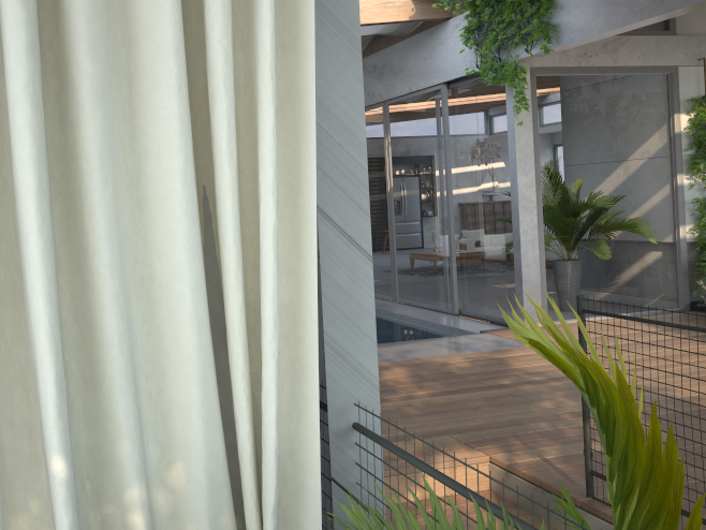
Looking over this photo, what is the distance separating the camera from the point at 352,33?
7.59 feet

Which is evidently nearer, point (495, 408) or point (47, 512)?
point (47, 512)

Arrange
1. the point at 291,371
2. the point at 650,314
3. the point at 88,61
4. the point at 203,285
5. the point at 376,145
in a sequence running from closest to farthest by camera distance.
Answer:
the point at 88,61, the point at 203,285, the point at 291,371, the point at 650,314, the point at 376,145

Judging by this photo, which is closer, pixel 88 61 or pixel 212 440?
pixel 88 61

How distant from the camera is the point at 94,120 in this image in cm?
193

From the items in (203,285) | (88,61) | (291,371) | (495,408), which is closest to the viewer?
(88,61)

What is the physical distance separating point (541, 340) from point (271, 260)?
96 cm

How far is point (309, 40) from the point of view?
6.96 ft

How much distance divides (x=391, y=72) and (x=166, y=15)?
10810 millimetres

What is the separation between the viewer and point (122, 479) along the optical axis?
1.99 metres

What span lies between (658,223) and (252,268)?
892 centimetres

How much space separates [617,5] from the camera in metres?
7.95

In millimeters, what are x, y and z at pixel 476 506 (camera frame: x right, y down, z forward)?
(194, 380, 1536)

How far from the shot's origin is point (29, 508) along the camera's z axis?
1946 millimetres

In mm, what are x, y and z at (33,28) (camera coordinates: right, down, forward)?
(-632, -468, 1835)

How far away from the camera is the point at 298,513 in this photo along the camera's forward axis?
2.24m

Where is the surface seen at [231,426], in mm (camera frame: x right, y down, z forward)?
(-288, 380, 2257)

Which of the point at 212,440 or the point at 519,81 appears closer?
the point at 212,440

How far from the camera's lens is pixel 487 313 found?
10766mm

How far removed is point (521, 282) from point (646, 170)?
1.93 meters

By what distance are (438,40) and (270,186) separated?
31.1 ft

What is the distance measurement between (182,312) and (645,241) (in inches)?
355

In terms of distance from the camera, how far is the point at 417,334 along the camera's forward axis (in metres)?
10.4
